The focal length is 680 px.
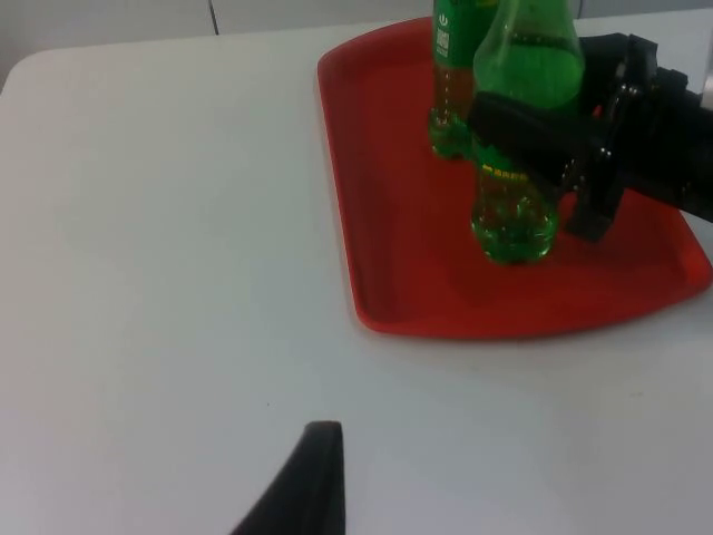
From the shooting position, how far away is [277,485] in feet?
0.306

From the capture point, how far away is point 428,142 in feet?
1.981

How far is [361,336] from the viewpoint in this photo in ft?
1.558

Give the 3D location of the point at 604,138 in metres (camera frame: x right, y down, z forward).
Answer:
(0.135, -0.078, 0.381)

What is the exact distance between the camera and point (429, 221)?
0.541 m

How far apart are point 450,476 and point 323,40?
0.488 metres

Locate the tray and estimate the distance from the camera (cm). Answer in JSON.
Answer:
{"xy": [391, 167], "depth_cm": 58.4}

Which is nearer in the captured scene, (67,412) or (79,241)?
(67,412)

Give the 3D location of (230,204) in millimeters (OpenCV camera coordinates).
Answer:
(-108, -62, 564)

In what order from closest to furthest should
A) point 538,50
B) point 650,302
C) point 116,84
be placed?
point 538,50
point 650,302
point 116,84

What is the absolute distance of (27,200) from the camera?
1.884 ft

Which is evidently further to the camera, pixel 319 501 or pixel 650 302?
pixel 650 302

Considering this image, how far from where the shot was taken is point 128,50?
2.349ft

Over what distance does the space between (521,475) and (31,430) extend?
30.6 centimetres

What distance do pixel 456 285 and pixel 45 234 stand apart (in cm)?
32.7

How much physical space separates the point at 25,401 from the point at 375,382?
0.754ft

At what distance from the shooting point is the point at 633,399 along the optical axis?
0.438 metres

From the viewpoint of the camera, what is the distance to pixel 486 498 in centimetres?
40.0
